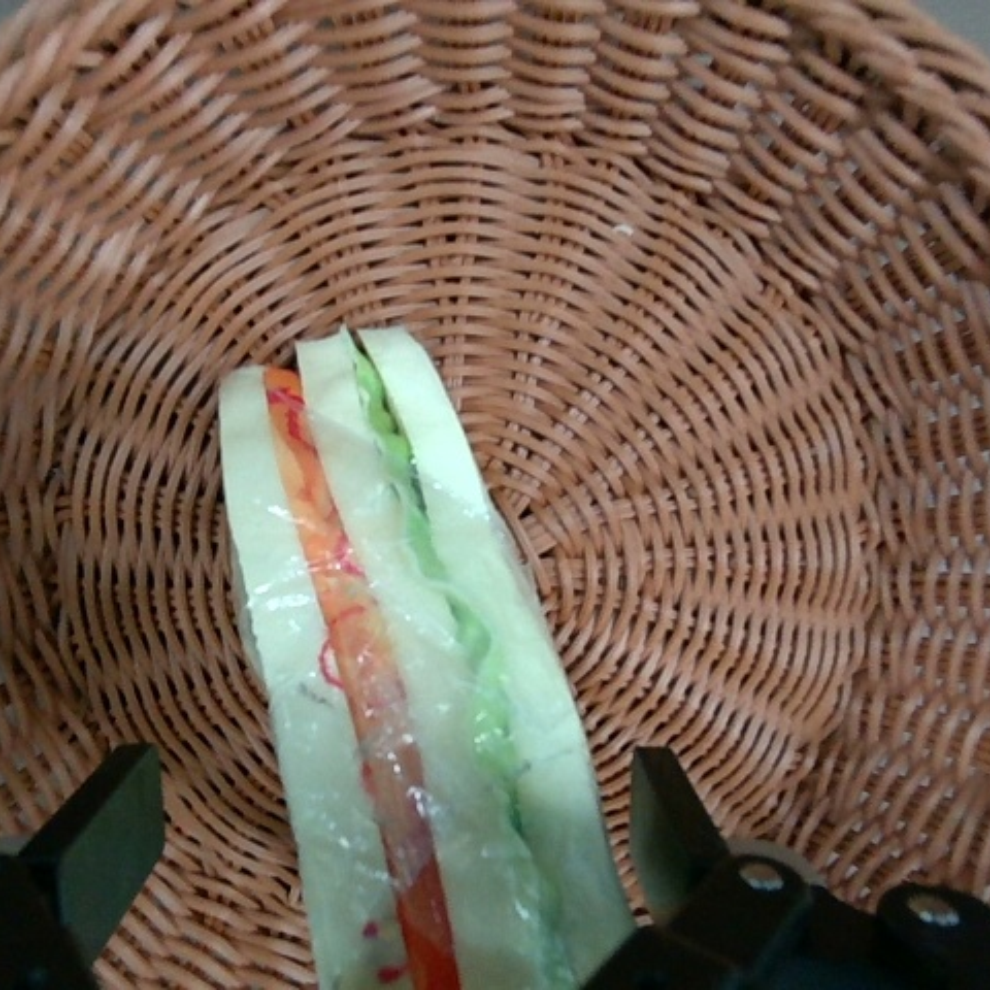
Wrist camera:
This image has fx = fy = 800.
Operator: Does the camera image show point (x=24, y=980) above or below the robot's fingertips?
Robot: Below.
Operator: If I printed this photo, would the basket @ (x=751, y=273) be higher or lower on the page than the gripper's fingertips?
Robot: Higher.
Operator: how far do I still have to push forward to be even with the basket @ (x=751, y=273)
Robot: 5.4 cm.
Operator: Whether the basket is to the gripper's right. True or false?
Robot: True.
